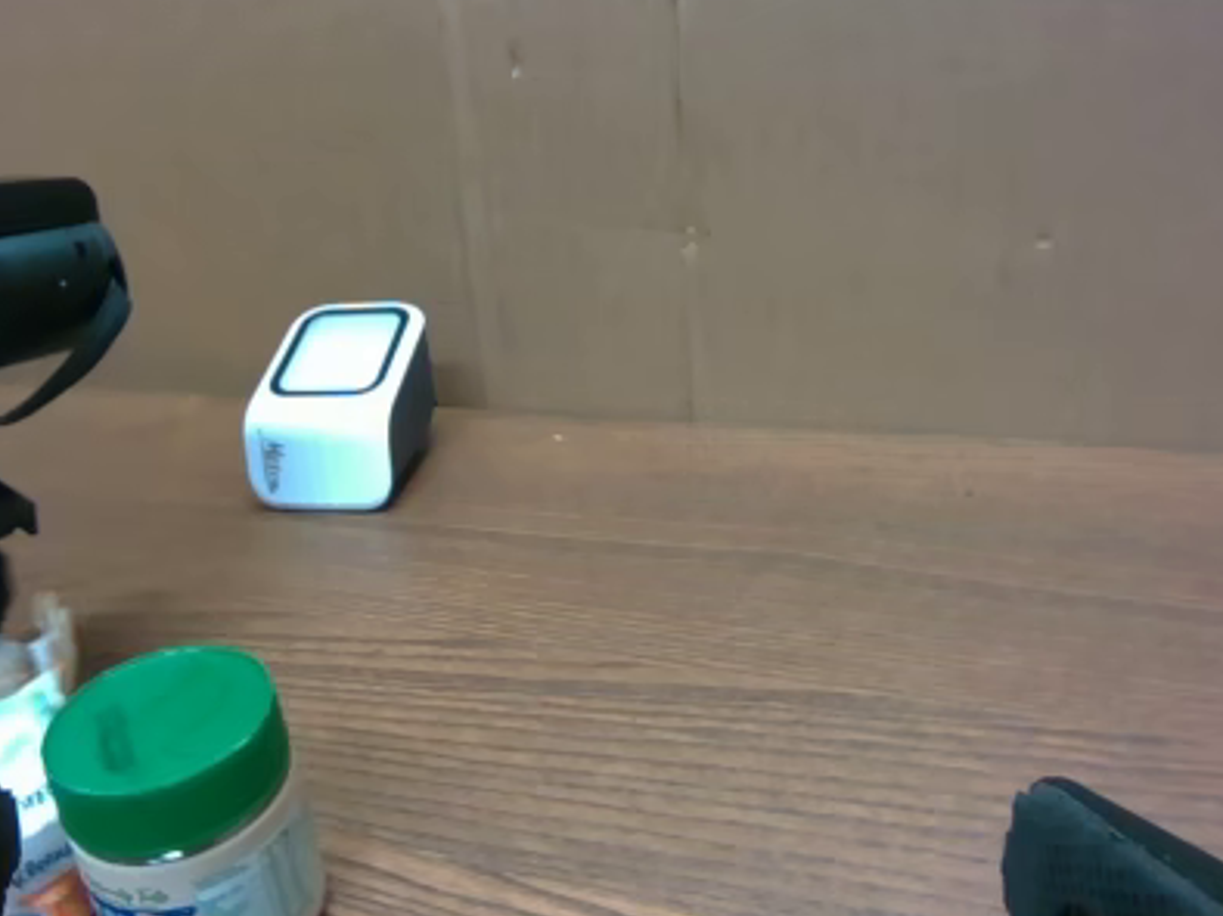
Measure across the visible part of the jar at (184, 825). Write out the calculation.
Actual size ~ 6.1 cm
Edges: (75, 858), (301, 791)
Apparent size = sqrt((301 - 75)**2 + (858 - 791)**2) = 236 px
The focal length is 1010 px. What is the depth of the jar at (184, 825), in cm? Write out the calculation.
Depth = focal length * actual size / apparent size = 1010 * 6.1 / 236 = 26.1 cm
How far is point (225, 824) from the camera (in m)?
0.266
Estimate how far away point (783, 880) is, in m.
0.314
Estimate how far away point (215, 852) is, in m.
0.266
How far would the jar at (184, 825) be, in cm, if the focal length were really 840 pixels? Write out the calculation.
Depth = focal length * actual size / apparent size = 840 * 6.1 / 236 = 21.7 cm
